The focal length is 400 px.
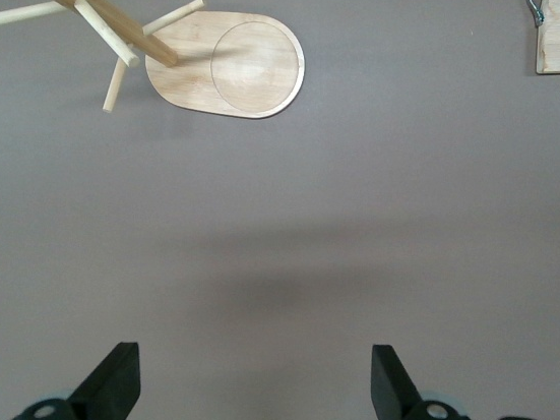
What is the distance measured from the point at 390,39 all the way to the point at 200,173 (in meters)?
0.318

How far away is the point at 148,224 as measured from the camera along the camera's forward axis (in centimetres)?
58.2

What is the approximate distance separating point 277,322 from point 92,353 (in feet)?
0.982

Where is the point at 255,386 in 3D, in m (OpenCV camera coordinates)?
(-0.038, 0.276, 0.617)

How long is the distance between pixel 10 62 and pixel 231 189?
362 mm

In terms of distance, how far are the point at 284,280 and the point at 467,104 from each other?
354mm

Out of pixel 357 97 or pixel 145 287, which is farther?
pixel 145 287

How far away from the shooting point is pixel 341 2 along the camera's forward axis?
514mm

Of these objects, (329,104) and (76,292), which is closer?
(329,104)

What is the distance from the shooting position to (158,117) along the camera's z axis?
555mm

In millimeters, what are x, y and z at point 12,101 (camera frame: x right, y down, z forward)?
(-386, -157, 563)

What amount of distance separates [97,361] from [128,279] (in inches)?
5.93

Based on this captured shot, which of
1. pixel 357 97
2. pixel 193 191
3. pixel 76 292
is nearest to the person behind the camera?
pixel 357 97

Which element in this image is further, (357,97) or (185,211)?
(185,211)

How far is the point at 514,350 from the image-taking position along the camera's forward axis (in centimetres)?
58.3

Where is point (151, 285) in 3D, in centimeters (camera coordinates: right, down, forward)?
(-19.4, 11.4, 59.8)

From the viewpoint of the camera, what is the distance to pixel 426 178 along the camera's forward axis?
0.547m

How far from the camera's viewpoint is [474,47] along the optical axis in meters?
0.514

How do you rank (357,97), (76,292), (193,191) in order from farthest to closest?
(76,292), (193,191), (357,97)

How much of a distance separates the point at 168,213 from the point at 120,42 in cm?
30.6

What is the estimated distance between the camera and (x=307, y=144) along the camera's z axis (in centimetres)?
54.9

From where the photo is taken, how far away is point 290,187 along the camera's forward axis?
22.07 inches

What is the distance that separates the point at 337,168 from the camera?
0.552m
